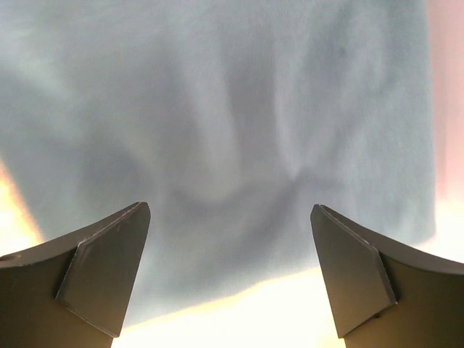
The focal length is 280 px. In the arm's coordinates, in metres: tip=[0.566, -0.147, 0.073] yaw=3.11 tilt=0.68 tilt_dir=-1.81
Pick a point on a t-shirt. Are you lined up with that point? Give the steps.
T-shirt: at (237, 114)
Where the gripper would land if it went straight down: (218, 187)
Gap right in the image ≈ 0.012 m
Gap up in the image ≈ 0.047 m
Image right, in the arm's axes = (cos(yaw), sin(yaw)) = (cos(3.11), sin(3.11)) = (-1.000, 0.032)
Image up, in the arm's axes = (-sin(yaw), cos(yaw)) = (-0.032, -1.000)
Move = gap right × image right + gap up × image up = 0.012 × (-1.000, 0.032) + 0.047 × (-0.032, -1.000) = (-0.014, -0.047) m
Target = tip + move = (0.566, -0.147) + (-0.014, -0.047) = (0.552, -0.194) m
Distance to move = √((-0.014)² + (-0.047)²) = 0.049 m
Lined up (within 0.02 m)? 0.049 ≥ 0.02, so no
